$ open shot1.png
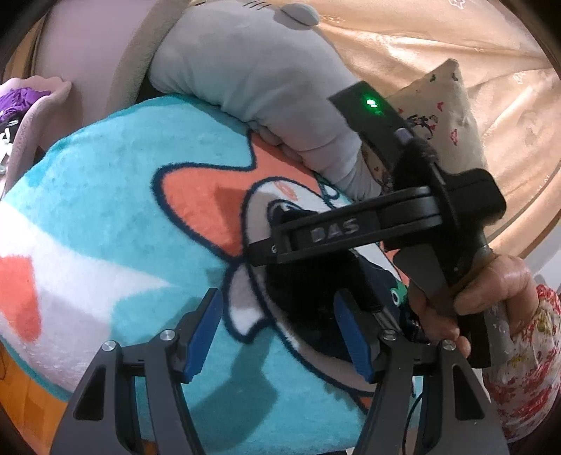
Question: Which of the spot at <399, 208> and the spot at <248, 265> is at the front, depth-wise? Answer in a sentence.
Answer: Between the spot at <399, 208> and the spot at <248, 265>, the one closer to the camera is the spot at <399, 208>.

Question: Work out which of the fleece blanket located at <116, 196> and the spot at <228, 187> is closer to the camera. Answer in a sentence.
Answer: Between the fleece blanket located at <116, 196> and the spot at <228, 187>, the one closer to the camera is the fleece blanket located at <116, 196>.

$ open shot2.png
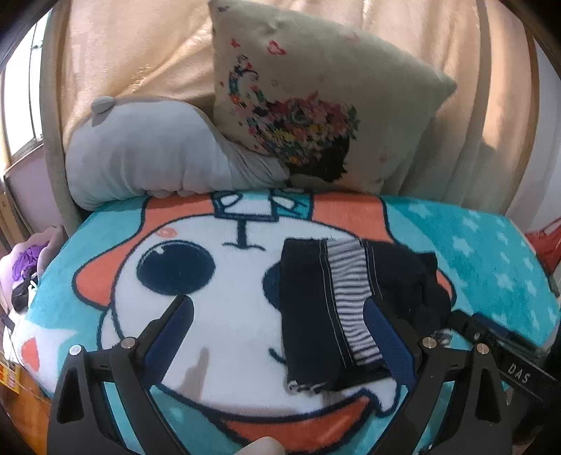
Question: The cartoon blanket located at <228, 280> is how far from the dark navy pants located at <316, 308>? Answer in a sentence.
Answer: A string stretched from the dark navy pants located at <316, 308> to the cartoon blanket located at <228, 280> would measure 10.4 centimetres.

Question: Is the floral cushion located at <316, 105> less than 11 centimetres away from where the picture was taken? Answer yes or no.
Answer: No.

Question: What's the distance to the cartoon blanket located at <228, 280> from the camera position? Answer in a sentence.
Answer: In camera coordinates, the cartoon blanket located at <228, 280> has a depth of 22.6 centimetres.

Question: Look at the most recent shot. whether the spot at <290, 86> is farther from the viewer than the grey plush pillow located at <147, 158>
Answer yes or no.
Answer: No.

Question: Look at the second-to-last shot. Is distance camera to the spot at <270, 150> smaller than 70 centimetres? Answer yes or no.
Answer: Yes.

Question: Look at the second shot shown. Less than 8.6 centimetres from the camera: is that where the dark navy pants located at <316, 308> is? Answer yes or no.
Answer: No.

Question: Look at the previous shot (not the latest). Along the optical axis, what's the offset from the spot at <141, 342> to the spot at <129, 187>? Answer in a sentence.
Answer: Depth-wise, the spot at <129, 187> exceeds the spot at <141, 342> by 3.8 centimetres.

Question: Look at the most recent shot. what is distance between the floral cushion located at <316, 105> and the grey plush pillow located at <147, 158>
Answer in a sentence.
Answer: As the crow flies, the floral cushion located at <316, 105> to the grey plush pillow located at <147, 158> is 24.8 centimetres.

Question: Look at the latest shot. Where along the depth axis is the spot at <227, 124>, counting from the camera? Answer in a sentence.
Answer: The spot at <227, 124> lies at roughly 30.5 centimetres from the camera.

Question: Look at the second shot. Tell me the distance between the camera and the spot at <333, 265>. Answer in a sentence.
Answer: The camera sees the spot at <333, 265> at a depth of 19.4 centimetres.

